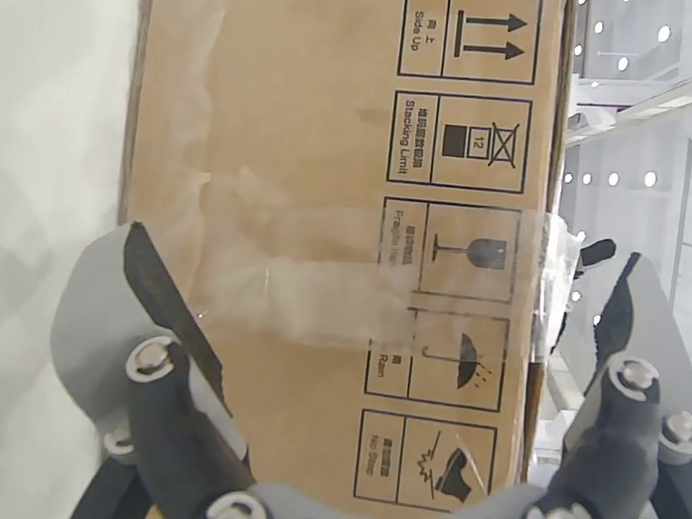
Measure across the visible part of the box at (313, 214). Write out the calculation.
Actual size: about 15.2 cm
Opposite edges: (123, 198), (543, 235)
Size in the image = sqrt((543 - 123)^2 + (235 - 198)^2) = 422 px
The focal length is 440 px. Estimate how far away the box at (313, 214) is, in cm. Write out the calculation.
Distance from the camera = focal length * actual size / size in the image = 440 * 15.2 / 422 = 15.8 cm
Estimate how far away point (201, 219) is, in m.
0.158
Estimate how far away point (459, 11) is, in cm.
15.2
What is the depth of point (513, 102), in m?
0.149
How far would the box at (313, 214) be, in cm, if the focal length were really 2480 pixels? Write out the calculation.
Distance from the camera = focal length * actual size / size in the image = 2480 * 15.2 / 422 = 89.3 cm
